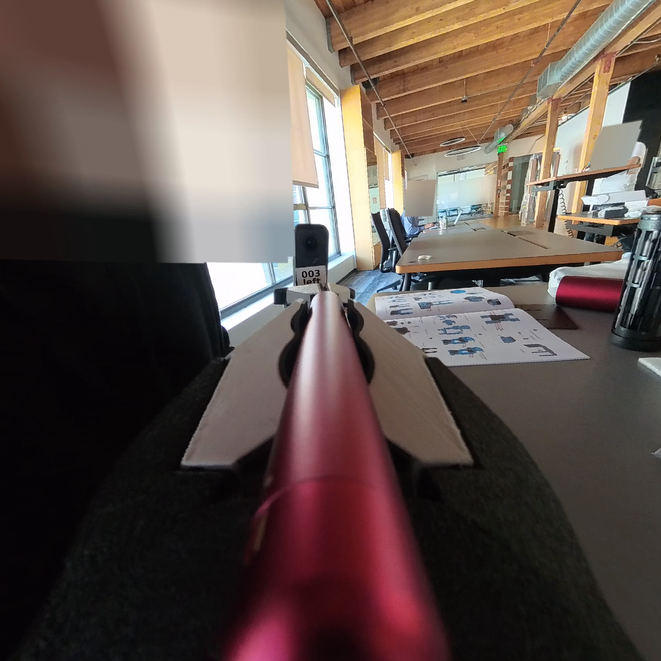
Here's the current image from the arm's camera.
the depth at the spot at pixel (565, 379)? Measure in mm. about 352 millimeters
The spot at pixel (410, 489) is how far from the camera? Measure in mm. about 61 millimeters
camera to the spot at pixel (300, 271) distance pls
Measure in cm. about 36 centimeters
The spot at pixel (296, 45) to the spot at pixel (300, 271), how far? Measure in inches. about 154 inches
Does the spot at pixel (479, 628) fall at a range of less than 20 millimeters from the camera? nope
